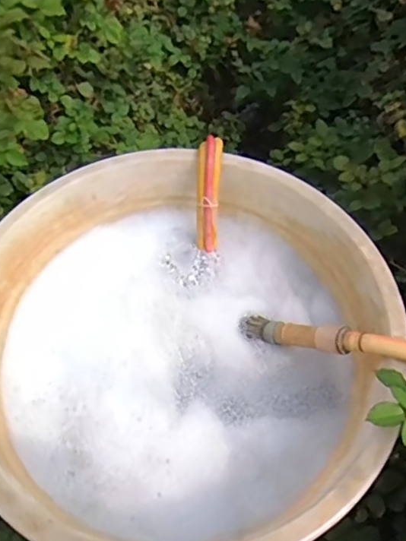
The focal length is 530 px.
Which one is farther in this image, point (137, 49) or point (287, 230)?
point (137, 49)

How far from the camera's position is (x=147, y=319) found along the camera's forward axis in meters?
1.048

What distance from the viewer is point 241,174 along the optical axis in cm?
112.0

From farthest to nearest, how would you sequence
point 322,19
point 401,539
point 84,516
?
point 322,19
point 401,539
point 84,516

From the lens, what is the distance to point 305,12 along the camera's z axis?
2.073 metres

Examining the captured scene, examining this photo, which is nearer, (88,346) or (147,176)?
(88,346)

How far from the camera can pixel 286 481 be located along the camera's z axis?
863mm

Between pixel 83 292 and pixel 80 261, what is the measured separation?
8.0 centimetres

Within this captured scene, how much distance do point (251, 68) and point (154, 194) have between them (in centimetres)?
92.1

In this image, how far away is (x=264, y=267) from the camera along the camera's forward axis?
1120 mm

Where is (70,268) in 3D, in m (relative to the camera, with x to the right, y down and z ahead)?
(-0.277, -0.004, 1.101)

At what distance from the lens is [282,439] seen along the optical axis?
2.996ft

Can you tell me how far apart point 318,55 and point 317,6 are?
0.689ft

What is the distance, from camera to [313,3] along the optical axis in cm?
208.5

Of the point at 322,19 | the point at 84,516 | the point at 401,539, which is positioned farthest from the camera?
the point at 322,19

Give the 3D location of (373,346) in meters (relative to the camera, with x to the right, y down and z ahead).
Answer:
(0.274, 0.122, 0.859)

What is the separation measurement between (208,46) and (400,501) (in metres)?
1.698

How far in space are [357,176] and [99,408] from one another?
78.1cm

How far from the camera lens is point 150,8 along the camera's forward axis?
2.183 meters

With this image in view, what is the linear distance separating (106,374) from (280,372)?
12.69 inches

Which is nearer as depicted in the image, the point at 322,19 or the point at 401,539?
the point at 401,539

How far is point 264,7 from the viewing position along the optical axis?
7.358 feet

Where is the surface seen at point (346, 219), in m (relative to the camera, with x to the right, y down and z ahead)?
(0.273, -0.096, 1.015)
